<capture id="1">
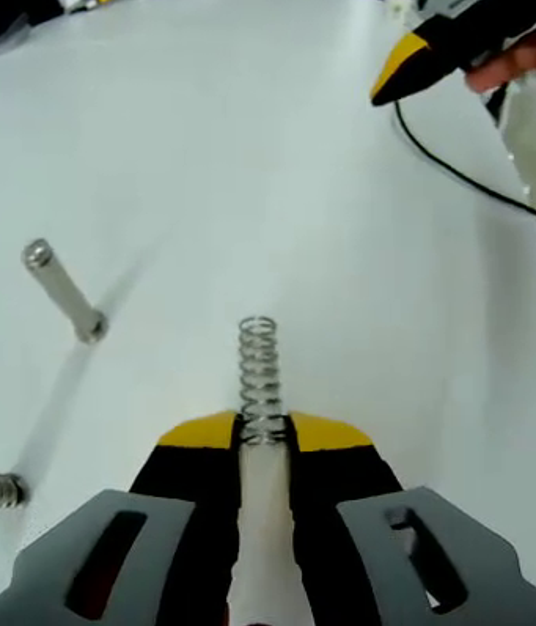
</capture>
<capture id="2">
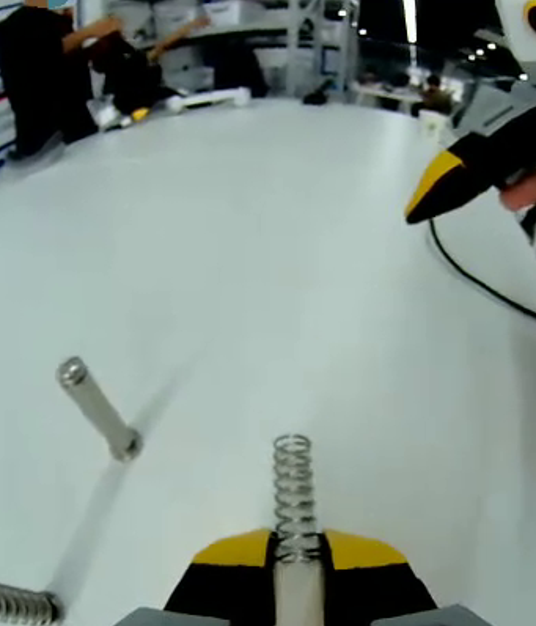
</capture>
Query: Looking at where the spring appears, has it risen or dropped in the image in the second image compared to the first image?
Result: dropped
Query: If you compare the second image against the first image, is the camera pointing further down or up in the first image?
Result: down
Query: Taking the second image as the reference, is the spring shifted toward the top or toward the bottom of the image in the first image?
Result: toward the top
